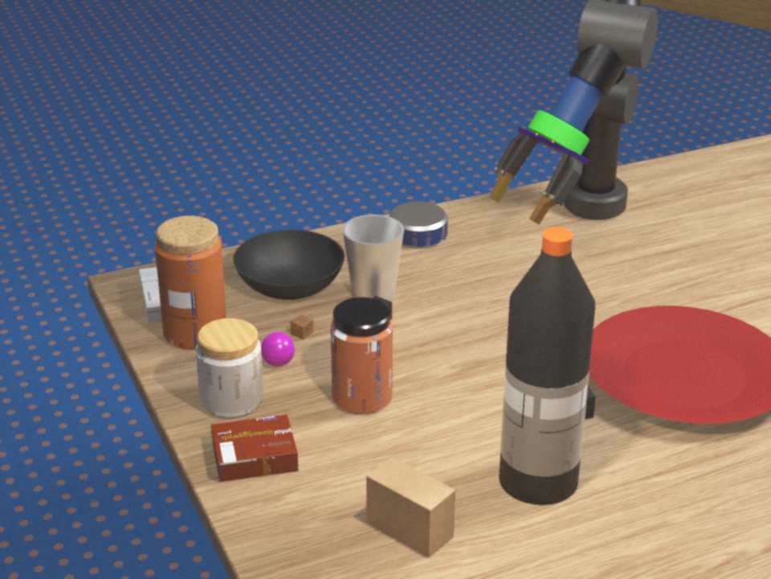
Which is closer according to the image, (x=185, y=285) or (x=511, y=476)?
(x=511, y=476)

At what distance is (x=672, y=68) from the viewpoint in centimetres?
431.5

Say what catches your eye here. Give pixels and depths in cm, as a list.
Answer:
- jar [361,355]: 158.3 cm
- plate [683,363]: 171.9 cm

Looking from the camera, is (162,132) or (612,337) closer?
(612,337)

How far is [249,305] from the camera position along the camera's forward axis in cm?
183.8

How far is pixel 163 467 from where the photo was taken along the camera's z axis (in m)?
2.631

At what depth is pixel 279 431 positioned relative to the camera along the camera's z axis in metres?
1.560

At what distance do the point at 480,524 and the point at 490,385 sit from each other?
0.838 feet

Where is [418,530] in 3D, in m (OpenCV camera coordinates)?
(0.033, 0.247, 1.416)

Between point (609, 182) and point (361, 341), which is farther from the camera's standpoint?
point (609, 182)

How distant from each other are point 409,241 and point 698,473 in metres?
0.591

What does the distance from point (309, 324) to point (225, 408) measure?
0.203 meters

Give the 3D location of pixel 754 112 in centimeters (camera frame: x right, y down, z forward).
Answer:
(107.8, -51.5, 403.2)

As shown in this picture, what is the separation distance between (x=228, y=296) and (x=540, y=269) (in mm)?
604

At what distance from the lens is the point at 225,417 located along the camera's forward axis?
5.338 ft

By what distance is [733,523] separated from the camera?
1.471 m

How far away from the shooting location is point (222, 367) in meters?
1.582

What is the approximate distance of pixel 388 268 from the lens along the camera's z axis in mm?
1805
